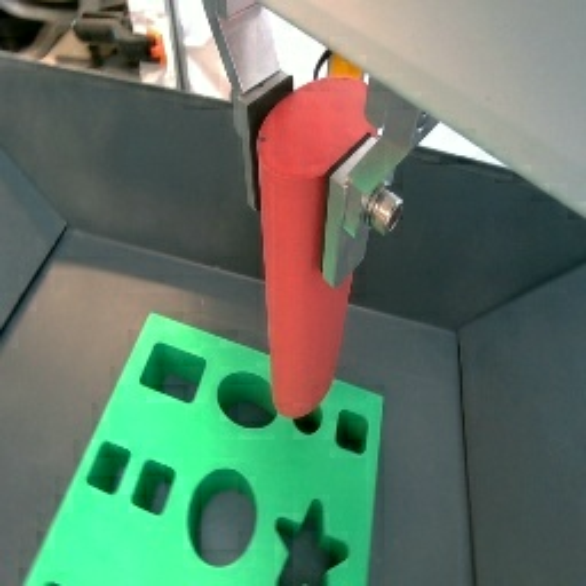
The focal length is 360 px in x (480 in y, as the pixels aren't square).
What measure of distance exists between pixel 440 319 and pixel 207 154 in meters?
0.296

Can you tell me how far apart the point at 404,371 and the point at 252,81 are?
31.8cm

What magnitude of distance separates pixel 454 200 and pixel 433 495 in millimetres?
211

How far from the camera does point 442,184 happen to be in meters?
0.337

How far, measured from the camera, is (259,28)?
128mm

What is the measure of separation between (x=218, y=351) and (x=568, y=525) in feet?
0.985

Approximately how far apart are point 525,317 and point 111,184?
46.5 cm

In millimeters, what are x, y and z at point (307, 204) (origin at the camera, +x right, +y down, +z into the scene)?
(8, -23, 127)

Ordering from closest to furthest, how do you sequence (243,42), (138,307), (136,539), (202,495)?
(243,42)
(136,539)
(202,495)
(138,307)

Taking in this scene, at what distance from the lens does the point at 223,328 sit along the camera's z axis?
401mm

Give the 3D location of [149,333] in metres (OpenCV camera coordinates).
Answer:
(-0.129, 0.028, 0.337)

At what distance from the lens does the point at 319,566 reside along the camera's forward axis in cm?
29.7

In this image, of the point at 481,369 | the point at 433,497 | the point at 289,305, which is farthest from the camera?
the point at 481,369

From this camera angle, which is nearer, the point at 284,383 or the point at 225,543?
the point at 284,383

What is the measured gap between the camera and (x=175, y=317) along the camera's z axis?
40.4cm

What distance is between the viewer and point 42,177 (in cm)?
42.6

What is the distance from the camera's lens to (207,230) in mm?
417

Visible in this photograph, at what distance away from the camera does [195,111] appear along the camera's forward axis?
0.352 metres

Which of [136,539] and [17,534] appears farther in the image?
[17,534]

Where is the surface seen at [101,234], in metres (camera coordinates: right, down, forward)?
(-0.233, -0.055, 0.449)

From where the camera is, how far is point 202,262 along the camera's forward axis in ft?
1.437

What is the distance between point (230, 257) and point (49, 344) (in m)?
0.206

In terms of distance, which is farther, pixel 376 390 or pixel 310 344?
pixel 376 390
